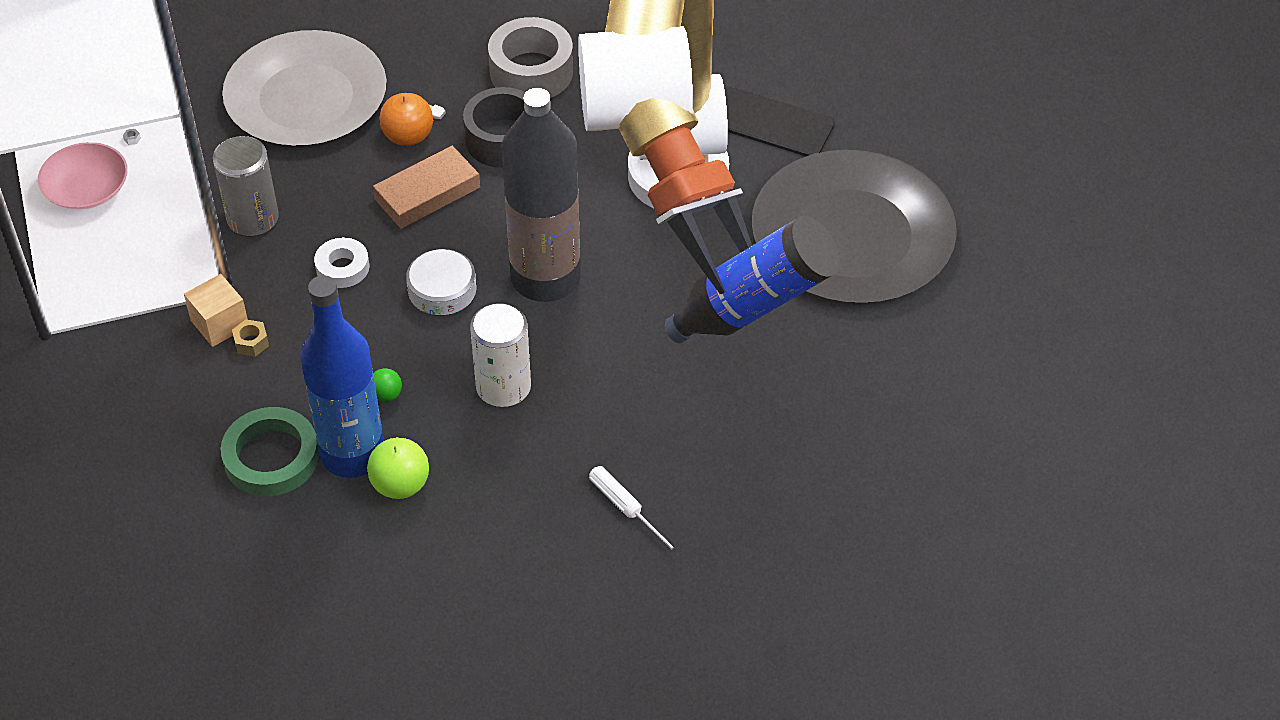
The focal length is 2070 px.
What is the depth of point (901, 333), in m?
2.54
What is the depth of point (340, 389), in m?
2.27
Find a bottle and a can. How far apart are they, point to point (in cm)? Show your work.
Bottle: at (339, 385), depth ≈ 226.8 cm
Can: at (441, 282), depth ≈ 254.4 cm
Difference across the image ≈ 15.0 cm
Depth difference = 254.4 - 226.8 = 27.6 cm
Total distance = sqrt(difference across the image^2 + depth difference^2) = sqrt(15.0^2 + 27.6^2) = 31.4 cm
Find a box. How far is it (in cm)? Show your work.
Position in the image: (426, 186)
Edges: (384, 208), (469, 165)
Size in pixels = sqrt((469 - 384)^2 + (208 - 165)^2) = 95 px
Real size ≈ 12.7 cm
Depth = focal length * real size / size in pixels = 2070 * 12.7 / 95 = 276.7 cm
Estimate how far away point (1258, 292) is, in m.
2.58
